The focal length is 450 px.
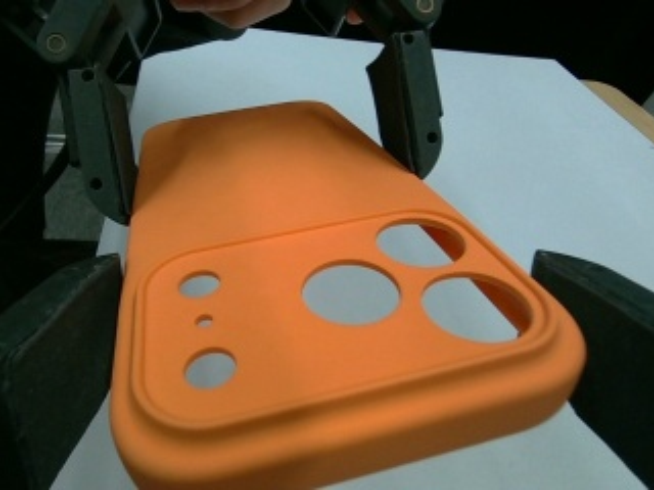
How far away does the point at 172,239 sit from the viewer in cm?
8.8

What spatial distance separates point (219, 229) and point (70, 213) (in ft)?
3.71

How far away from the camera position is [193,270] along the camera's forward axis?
0.259ft

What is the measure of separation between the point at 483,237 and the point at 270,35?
0.48 meters

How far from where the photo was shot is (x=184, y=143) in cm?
14.0

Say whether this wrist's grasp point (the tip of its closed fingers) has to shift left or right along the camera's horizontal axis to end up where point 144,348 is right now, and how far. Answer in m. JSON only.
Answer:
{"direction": "left", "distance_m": 0.025}

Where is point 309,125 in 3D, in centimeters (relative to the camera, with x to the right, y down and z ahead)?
(-0.6, -4.0, 14.9)

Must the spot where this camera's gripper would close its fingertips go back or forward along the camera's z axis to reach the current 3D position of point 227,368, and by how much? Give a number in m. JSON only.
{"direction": "forward", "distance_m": 0.094}

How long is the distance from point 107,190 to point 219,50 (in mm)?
401

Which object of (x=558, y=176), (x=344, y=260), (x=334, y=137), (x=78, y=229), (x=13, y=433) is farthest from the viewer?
(x=78, y=229)

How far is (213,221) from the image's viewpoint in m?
0.09

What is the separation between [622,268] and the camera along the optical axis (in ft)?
1.06

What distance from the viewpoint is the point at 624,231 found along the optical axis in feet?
1.16

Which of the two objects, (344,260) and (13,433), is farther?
(344,260)

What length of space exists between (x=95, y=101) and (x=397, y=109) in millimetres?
74

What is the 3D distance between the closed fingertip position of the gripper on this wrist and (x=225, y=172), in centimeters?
3.5

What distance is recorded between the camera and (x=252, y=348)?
0.06 metres

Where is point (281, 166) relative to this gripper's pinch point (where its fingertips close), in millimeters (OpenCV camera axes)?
(-10, -27, 4)

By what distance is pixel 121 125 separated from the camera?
0.351ft

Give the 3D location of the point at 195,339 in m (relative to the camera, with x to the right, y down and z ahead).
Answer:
(-0.019, 0.014, 0.064)

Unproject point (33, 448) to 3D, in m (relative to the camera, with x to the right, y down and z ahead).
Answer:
(-0.042, 0.029, 0.060)

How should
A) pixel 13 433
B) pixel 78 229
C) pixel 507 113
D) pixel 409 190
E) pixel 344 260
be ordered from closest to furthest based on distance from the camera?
pixel 13 433, pixel 344 260, pixel 409 190, pixel 507 113, pixel 78 229

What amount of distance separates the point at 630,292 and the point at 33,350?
0.09 metres

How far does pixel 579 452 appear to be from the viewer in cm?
21.7

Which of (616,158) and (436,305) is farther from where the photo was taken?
(616,158)

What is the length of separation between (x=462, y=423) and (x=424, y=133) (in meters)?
0.07

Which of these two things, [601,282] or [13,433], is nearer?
[13,433]
